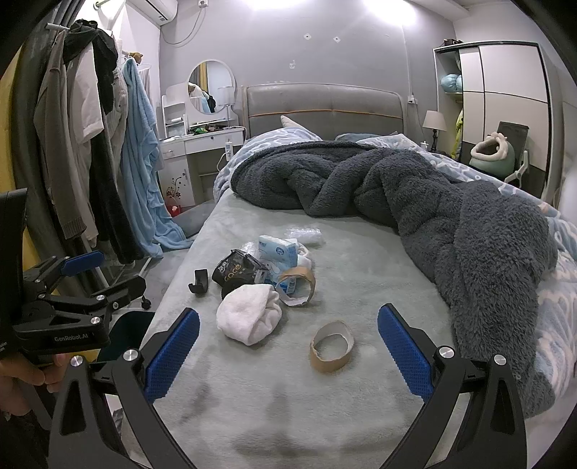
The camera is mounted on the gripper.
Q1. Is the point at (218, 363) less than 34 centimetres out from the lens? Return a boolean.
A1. True

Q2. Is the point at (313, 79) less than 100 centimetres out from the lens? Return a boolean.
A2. False

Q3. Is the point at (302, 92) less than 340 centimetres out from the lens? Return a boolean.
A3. True

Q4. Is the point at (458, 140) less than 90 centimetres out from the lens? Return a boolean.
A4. False

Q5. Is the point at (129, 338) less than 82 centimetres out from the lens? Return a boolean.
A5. True

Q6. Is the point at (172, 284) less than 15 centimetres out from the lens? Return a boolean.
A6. False

